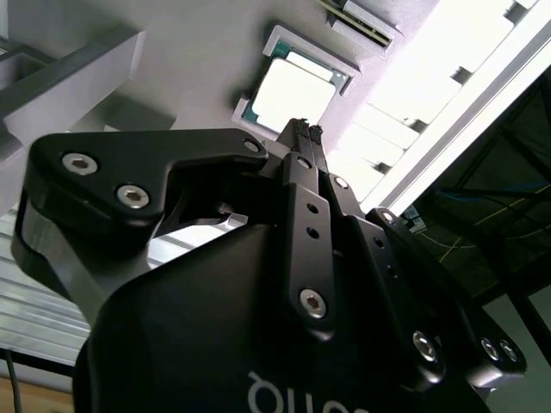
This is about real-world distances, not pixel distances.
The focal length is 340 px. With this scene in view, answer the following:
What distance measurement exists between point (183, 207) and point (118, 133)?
0.029m

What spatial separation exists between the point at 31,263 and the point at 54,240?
0.69 inches

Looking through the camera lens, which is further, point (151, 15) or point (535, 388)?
point (535, 388)

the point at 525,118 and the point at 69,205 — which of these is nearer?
the point at 69,205

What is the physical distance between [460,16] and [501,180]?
119.9cm

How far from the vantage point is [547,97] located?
37.99 inches

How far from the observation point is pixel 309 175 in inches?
4.82

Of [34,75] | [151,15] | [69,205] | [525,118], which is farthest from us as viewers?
[525,118]

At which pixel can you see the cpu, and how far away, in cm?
(293, 94), 20.7 cm

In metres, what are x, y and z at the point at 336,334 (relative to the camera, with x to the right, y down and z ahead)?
(0.014, 0.029, 0.076)

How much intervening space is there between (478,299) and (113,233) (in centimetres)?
188.7

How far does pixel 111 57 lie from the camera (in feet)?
0.571

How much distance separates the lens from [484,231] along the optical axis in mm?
1353

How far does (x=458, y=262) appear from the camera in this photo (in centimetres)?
146.8

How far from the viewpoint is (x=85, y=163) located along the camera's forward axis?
75 millimetres

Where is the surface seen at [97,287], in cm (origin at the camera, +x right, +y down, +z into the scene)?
(-3.5, 1.6, 6.7)

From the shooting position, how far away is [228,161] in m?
0.107

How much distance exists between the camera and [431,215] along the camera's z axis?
1296 millimetres
